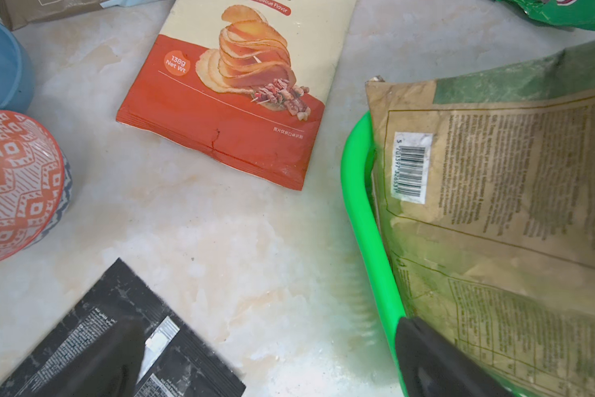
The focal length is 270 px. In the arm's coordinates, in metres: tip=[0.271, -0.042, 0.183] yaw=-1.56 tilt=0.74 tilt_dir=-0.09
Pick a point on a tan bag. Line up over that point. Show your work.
Tan bag: at (509, 171)
Where the gripper would land: (245, 276)
Error right in the picture: about 0.145 m
Error up in the picture: about 0.062 m
Picture right, in the arm's axes = (cos(yaw), sin(yaw)) = (cos(-1.56), sin(-1.56)) = (0.011, -1.000)
Picture up, in the arm's axes = (-sin(yaw), cos(yaw)) = (1.000, 0.011)
Move = error right * picture right + error up * picture up = 0.145 * (0.011, -1.000) + 0.062 * (1.000, 0.011) = (0.064, -0.144) m
Target = tip + move = (0.271, -0.042) + (0.064, -0.144) = (0.335, -0.186) m
Distance to move = sqrt(0.064^2 + (-0.144)^2) = 0.158 m
Lined up before moving (within 0.02 m)? 0.158 >= 0.02, so no
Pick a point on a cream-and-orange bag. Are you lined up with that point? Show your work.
Cream-and-orange bag: at (232, 87)
Where the gripper would land: (245, 276)
Error right in the picture: about -0.016 m
Error up in the picture: about 0.175 m
Picture right, in the arm's axes = (cos(yaw), sin(yaw)) = (cos(-1.56), sin(-1.56)) = (0.011, -1.000)
Picture up, in the arm's axes = (-sin(yaw), cos(yaw)) = (1.000, 0.011)
Move = error right * picture right + error up * picture up = -0.016 * (0.011, -1.000) + 0.175 * (1.000, 0.011) = (0.175, 0.018) m
Target = tip + move = (0.271, -0.042) + (0.175, 0.018) = (0.446, -0.024) m
Distance to move = sqrt(0.175^2 + 0.018^2) = 0.176 m
Lined up (within 0.02 m)? 0.176 >= 0.02, so no
